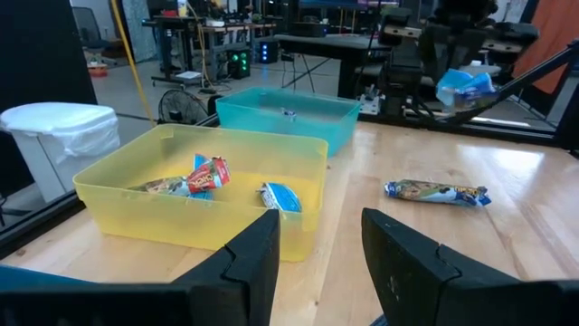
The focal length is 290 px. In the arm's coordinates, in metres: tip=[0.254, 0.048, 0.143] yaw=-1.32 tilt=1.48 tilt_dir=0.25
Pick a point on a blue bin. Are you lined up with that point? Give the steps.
Blue bin: at (302, 120)
Spot straight below the gripper: below the image
Error right in the image ≈ 0.011 m
Error up in the image ≈ 0.412 m
Image right, in the arm's axes = (cos(yaw), sin(yaw)) = (cos(-1.32), sin(-1.32)) = (0.248, -0.969)
Image up, in the arm's axes = (-sin(yaw), cos(yaw)) = (0.969, 0.248)
Move = error right × image right + error up × image up = 0.011 × (0.248, -0.969) + 0.412 × (0.969, 0.248) = (0.402, 0.092) m
Goal = tip + move = (0.254, 0.048) + (0.402, 0.092) = (0.656, 0.140) m
Length of the move = √(0.402² + 0.092²) = 0.412 m
Lined up (within 0.02 m)? 0.412 ≥ 0.02, so no
